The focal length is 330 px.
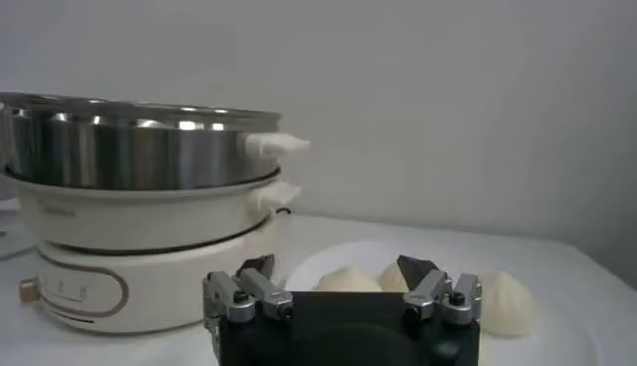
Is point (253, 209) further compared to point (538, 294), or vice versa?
point (538, 294)

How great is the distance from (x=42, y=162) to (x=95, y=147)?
1.95 inches

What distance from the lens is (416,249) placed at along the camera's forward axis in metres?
0.563

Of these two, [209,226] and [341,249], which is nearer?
[209,226]

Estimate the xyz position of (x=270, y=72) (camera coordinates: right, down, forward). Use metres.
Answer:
(-0.104, -0.226, 0.653)

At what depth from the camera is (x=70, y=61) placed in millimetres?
704

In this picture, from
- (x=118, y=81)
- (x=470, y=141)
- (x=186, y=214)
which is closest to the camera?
(x=186, y=214)

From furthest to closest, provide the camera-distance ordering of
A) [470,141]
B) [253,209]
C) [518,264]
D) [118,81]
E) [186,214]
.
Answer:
[118,81]
[470,141]
[518,264]
[253,209]
[186,214]

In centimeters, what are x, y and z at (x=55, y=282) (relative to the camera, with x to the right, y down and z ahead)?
(-24.9, 9.2, 30.1)

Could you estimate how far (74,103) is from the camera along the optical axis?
25.0 centimetres

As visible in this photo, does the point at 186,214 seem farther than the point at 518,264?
No

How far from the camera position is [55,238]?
0.947ft

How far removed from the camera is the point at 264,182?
35.3 cm

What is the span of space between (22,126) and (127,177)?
0.295 feet

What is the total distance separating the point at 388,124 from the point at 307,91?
177 mm

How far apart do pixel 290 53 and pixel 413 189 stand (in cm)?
36.3

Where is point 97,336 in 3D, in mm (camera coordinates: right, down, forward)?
(-225, 152, 322)

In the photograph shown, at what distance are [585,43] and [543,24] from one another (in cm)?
7.3

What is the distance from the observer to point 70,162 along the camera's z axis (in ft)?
0.847

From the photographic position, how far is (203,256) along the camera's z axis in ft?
1.041

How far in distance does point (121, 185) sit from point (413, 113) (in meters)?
0.505

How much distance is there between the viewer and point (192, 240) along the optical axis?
31.1 centimetres

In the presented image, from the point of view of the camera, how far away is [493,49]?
56.3cm
